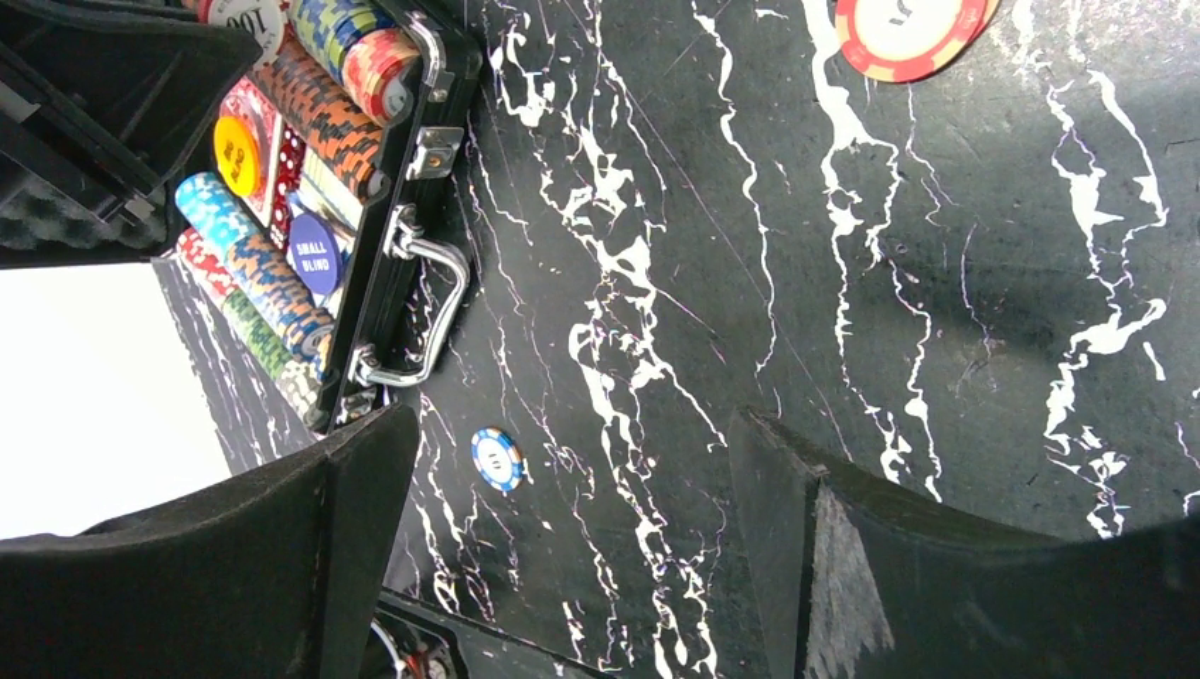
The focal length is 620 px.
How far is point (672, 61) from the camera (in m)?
0.23
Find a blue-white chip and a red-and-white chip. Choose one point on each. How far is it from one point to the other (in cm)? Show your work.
Blue-white chip: at (493, 449), depth ≈ 36.1 cm
Red-and-white chip: at (902, 36), depth ≈ 17.6 cm
Difference across the image ≈ 21.3 cm
Depth difference = 36.1 − 17.6 = 18.5 cm
Total distance = √(difference across the image² + depth difference²) = √(21.3² + 18.5²) = 28.2 cm
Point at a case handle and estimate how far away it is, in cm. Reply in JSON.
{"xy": [406, 246], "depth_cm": 30.8}
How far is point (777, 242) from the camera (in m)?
0.22
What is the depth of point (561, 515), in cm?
34.6
